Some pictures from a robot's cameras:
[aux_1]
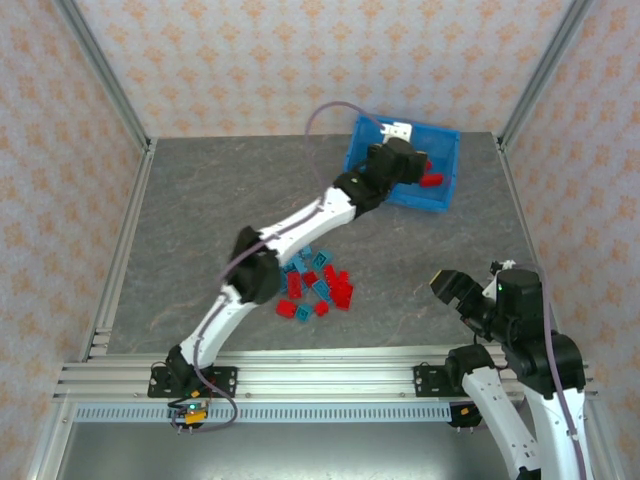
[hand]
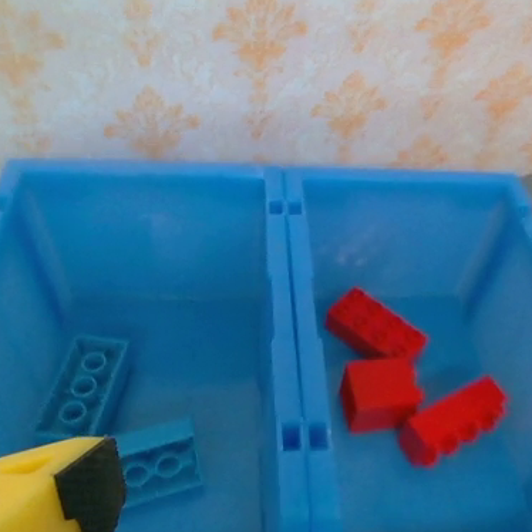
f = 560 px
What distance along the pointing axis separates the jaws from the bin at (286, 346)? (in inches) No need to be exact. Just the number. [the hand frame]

5

